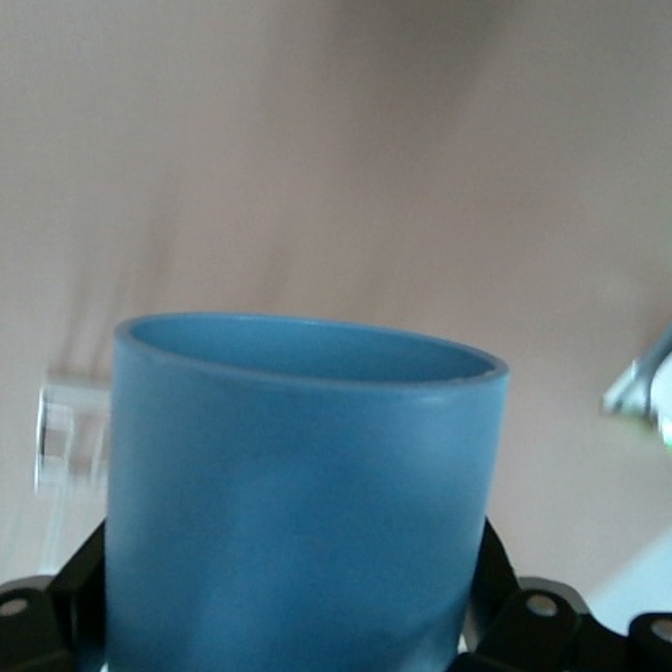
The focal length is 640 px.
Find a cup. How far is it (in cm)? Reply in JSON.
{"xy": [304, 466], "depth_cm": 9.2}
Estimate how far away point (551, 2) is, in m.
0.360
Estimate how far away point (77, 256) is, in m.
0.433
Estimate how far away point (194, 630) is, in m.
0.099
